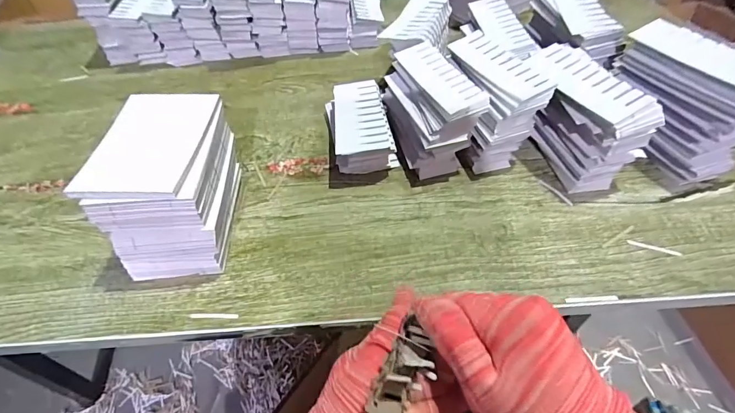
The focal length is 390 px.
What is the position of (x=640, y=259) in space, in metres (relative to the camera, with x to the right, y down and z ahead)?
(0.226, 0.044, 0.334)

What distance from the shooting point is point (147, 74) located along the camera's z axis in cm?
55.5

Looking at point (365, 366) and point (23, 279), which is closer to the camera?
point (365, 366)

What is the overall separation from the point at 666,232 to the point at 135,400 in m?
0.875

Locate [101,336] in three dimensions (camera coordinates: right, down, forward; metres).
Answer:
(-0.214, 0.105, 0.309)

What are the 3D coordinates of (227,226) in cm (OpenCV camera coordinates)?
(-12.8, 1.8, 35.5)

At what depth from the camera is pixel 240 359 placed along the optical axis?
2.534 ft

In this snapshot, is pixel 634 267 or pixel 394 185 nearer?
pixel 634 267

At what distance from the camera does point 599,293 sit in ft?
1.033

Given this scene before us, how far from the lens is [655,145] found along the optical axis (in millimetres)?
391

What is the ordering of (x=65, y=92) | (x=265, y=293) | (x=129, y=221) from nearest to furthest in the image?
(x=129, y=221)
(x=265, y=293)
(x=65, y=92)

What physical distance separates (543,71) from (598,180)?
115 mm

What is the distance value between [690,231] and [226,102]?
0.511m

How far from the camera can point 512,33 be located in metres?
0.442

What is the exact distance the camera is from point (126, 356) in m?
0.789

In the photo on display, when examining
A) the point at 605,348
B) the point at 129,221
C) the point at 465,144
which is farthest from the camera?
the point at 605,348

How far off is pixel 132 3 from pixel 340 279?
492 mm

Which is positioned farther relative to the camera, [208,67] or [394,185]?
[208,67]

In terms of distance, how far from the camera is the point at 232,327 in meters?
0.312

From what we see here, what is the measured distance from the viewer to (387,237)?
360 mm

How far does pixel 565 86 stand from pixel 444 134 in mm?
114

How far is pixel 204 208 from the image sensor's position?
0.970 ft

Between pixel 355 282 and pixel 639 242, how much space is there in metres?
0.245
